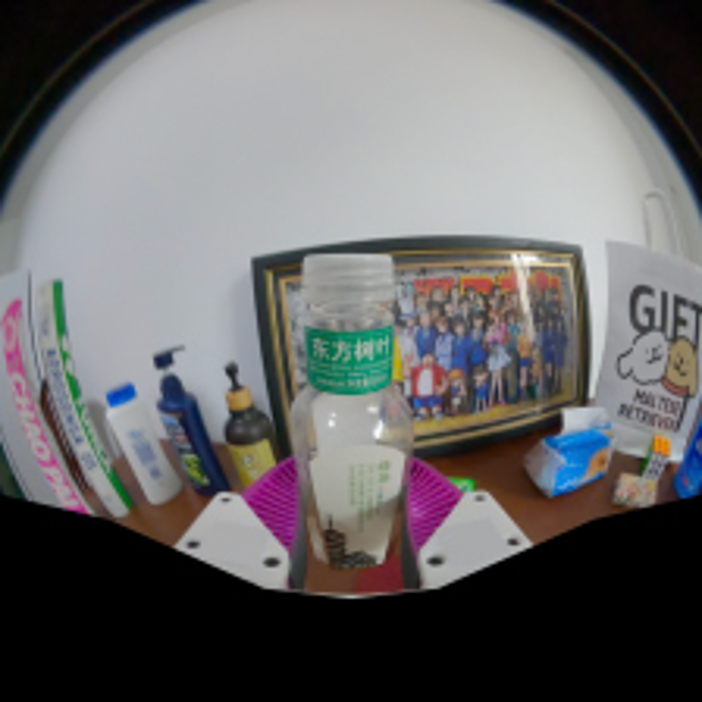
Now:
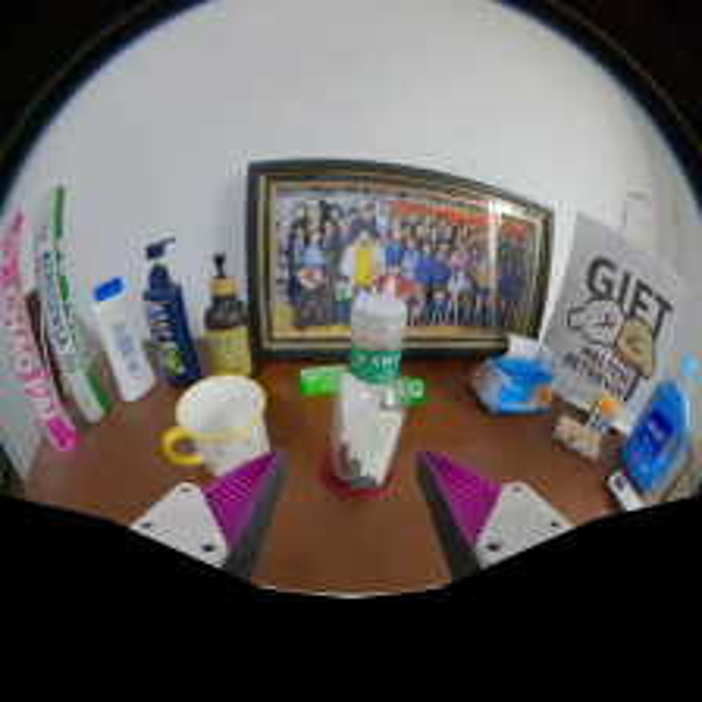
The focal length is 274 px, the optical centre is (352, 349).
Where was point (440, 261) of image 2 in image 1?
[476, 339]
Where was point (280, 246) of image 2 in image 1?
[299, 347]
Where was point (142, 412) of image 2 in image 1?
[169, 515]
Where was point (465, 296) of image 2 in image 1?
[508, 371]
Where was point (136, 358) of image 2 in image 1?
[157, 465]
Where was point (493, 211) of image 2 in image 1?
[519, 266]
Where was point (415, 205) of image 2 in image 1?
[438, 280]
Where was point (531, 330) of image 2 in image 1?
[580, 388]
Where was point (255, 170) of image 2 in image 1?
[260, 266]
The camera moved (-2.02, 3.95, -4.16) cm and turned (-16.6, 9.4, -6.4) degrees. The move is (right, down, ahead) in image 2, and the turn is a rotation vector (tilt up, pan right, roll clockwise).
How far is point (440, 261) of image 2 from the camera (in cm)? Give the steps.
In image 1: (476, 339)
Lens distortion: too large to triangulate
Depth by eye ≈ 44.6 cm
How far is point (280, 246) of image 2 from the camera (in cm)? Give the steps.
In image 1: (299, 347)
Lens distortion: too large to triangulate
Depth by eye ≈ 41.0 cm
